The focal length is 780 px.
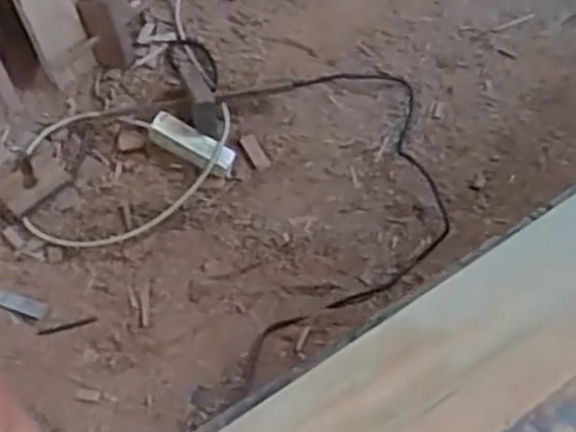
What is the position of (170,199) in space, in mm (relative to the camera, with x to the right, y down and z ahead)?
(-207, -30, 1377)

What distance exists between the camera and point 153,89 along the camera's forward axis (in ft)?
4.82

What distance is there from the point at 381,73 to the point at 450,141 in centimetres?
19.1

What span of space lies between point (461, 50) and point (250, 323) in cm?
70.3

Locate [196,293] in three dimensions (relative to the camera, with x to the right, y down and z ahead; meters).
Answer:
(-0.156, 0.134, 1.342)

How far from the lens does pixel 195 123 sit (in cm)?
141.0

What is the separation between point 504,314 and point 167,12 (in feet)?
3.66

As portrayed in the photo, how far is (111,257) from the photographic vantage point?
135.2 centimetres

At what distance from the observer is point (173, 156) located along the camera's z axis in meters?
1.40

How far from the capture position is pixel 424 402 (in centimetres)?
62.7

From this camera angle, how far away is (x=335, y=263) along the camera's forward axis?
1.38 meters

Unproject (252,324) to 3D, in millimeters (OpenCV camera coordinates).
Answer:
(-61, 185, 1330)

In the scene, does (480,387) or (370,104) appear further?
(370,104)

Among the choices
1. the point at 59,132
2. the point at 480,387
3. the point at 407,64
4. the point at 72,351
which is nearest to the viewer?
the point at 480,387

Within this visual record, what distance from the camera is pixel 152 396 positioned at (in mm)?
1265

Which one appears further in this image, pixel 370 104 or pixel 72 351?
pixel 370 104

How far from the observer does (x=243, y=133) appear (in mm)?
1447

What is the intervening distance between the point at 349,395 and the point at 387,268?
2.493ft

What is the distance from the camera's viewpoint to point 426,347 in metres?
0.64

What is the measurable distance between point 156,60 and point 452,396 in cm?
104.5

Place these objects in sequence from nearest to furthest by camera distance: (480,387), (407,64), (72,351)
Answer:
(480,387) → (72,351) → (407,64)

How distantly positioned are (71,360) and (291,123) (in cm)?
58.3

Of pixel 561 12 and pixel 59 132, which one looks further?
pixel 561 12
